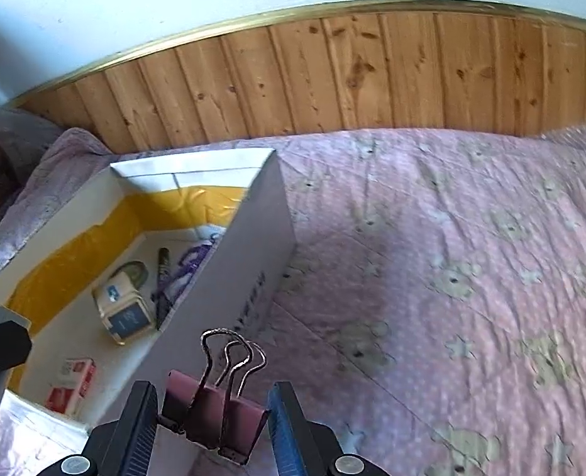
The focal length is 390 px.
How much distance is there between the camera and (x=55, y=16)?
61.7 centimetres

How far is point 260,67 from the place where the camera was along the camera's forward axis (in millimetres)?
635

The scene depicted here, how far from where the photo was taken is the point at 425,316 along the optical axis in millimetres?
334

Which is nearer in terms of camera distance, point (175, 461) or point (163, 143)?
point (175, 461)

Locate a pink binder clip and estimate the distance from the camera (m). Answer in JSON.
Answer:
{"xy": [221, 416], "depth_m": 0.104}

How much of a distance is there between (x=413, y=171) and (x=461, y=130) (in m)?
0.169

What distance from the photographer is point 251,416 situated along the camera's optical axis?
0.339 ft

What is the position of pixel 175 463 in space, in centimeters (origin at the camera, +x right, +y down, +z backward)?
(-7.5, 15.3, -22.1)

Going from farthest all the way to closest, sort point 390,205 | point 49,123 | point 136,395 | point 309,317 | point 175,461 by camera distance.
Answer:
point 49,123
point 390,205
point 309,317
point 175,461
point 136,395

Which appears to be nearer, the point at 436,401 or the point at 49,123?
the point at 436,401

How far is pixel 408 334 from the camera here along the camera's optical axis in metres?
0.321

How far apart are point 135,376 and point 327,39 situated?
58.4 centimetres

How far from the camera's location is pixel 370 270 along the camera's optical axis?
15.38 inches

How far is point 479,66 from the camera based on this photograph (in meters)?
0.537

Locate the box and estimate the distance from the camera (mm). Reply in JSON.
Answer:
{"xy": [268, 237], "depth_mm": 357}

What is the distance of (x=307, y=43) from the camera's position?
0.591 meters

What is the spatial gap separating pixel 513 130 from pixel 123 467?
0.713 meters

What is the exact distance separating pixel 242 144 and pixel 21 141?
57.4 centimetres

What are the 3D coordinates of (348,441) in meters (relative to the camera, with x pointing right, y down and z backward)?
(0.046, 0.143, -0.251)
